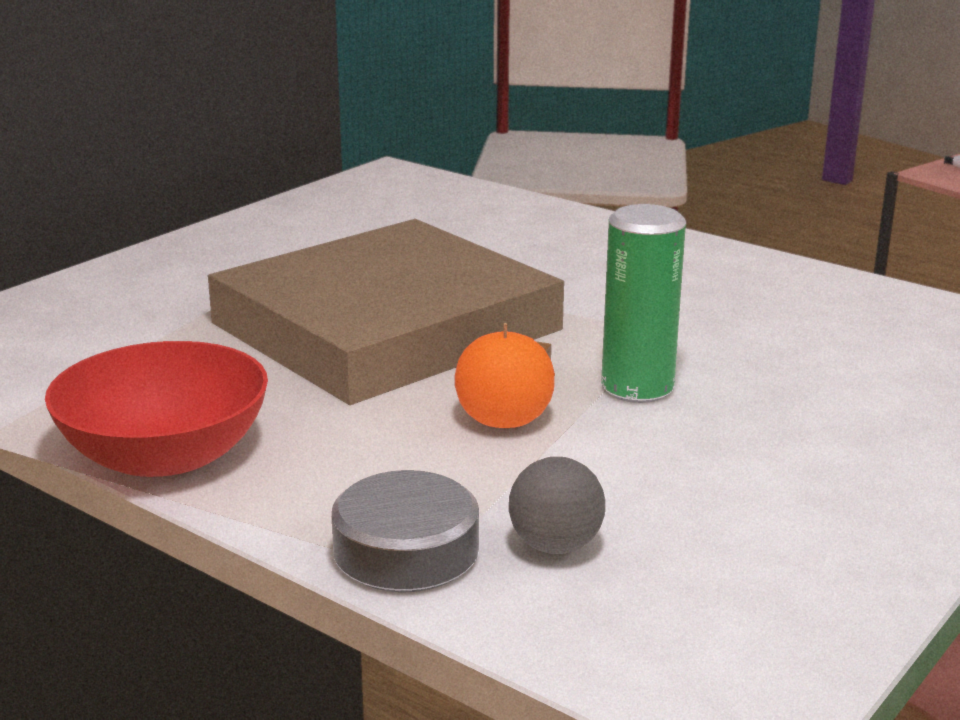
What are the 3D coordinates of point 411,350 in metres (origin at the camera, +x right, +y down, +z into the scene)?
(-0.050, -0.007, 1.011)

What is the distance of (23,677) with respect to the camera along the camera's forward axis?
55.94 inches

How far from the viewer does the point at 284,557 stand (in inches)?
32.06

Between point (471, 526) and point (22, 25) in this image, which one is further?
point (22, 25)

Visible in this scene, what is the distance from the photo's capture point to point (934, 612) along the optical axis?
0.768 meters

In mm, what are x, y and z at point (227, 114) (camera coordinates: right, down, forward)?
(-261, -254, 1440)

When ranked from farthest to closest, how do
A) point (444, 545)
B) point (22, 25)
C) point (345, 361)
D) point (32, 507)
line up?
1. point (32, 507)
2. point (22, 25)
3. point (345, 361)
4. point (444, 545)

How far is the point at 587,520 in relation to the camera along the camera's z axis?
79.2 centimetres

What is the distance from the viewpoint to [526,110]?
162.45 inches

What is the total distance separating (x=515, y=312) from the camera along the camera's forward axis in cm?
106.9

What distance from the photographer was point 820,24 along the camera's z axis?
15.794 feet

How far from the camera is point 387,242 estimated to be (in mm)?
1168

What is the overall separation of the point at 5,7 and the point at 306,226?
0.327 metres

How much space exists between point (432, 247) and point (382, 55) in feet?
8.836

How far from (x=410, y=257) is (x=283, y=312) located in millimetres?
145

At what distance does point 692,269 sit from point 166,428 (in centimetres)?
50.8

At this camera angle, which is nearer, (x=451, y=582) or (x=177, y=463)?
(x=451, y=582)

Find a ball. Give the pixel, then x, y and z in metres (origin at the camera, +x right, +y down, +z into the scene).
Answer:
(557, 505), at (0.044, 0.082, 0.786)
